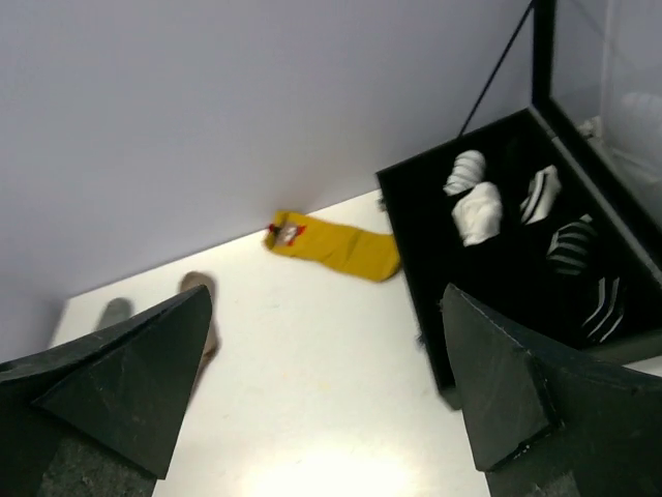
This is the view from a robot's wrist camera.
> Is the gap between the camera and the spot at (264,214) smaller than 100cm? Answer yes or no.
Yes
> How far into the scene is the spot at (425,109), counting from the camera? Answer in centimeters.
60.2cm
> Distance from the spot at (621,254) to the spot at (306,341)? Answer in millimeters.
419mm
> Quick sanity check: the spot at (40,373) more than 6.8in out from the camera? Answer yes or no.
No
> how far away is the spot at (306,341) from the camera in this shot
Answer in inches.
24.2in
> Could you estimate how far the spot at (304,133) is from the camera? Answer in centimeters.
61.9cm
